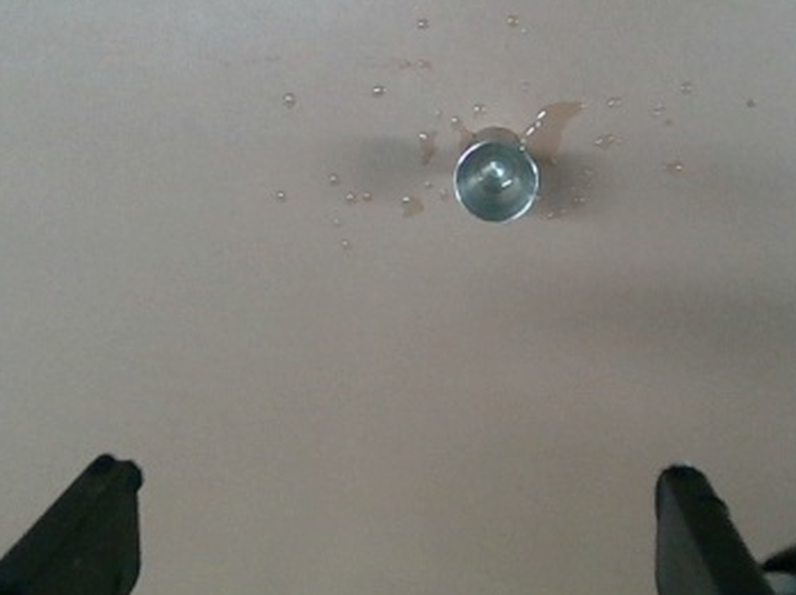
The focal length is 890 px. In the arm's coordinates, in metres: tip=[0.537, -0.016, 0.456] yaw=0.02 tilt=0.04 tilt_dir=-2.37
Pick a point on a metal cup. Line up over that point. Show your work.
Metal cup: at (498, 178)
Spot straight below the gripper: (461, 188)
Error right in the picture ≈ 0.024 m
Error up in the picture ≈ 0.020 m
Picture right, in the arm's axes = (cos(yaw), sin(yaw)) = (cos(0.02), sin(0.02)) = (1.000, 0.020)
Picture up, in the arm's axes = (-sin(yaw), cos(yaw)) = (-0.020, 1.000)
Move = error right · picture right + error up · picture up = 0.024 · (1.000, 0.020) + 0.020 · (-0.020, 1.000) = (0.024, 0.020) m
Goal = tip + move = (0.537, -0.016) + (0.024, 0.020) = (0.561, 0.004) m
Distance to move = √(0.024² + 0.020²) = 0.031 m
Lined up to begin with (within 0.02 m)? 0.031 ≥ 0.02, so no
